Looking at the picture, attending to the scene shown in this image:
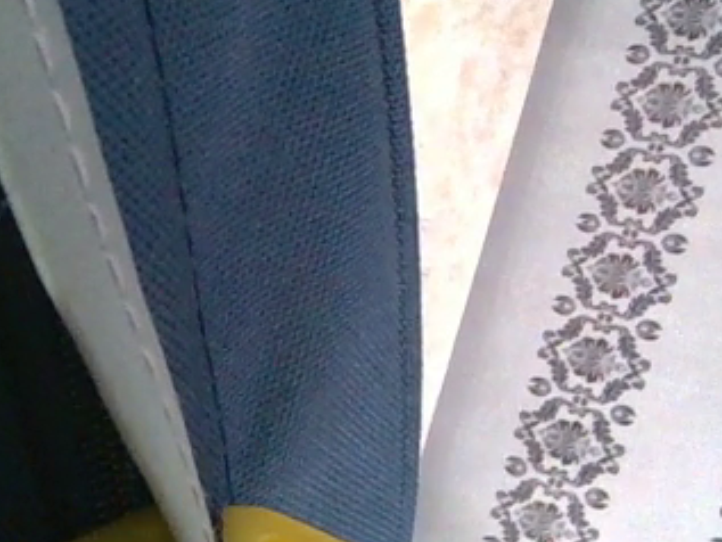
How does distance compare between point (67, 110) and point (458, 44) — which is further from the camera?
point (458, 44)

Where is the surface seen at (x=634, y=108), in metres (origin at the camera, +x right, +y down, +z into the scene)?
(0.183, -0.112, 0.646)

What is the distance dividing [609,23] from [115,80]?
0.627m

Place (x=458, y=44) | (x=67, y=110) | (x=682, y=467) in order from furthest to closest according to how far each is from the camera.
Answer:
(x=682, y=467) → (x=458, y=44) → (x=67, y=110)

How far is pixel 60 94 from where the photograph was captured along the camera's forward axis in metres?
0.055

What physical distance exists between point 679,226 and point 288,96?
570mm

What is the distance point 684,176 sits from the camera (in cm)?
63.3

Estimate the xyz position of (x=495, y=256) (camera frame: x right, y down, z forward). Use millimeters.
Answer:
(94, -11, 677)

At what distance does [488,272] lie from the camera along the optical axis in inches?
26.67

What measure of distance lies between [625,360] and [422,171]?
0.249 metres

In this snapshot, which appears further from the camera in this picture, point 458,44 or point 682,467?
point 682,467

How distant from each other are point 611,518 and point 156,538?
605mm

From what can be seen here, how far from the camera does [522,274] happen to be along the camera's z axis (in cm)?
66.9

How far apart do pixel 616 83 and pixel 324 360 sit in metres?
0.581

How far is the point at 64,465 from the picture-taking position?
0.087m

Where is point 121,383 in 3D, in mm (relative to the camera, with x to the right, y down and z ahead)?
(-17, 8, 64)

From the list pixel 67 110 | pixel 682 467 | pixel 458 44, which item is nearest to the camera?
pixel 67 110

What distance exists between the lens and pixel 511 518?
665 millimetres

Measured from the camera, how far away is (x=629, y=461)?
639 mm

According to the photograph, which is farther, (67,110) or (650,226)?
(650,226)

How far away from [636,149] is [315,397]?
571 millimetres

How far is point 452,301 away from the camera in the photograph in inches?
22.67

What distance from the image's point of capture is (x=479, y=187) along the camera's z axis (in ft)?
1.838
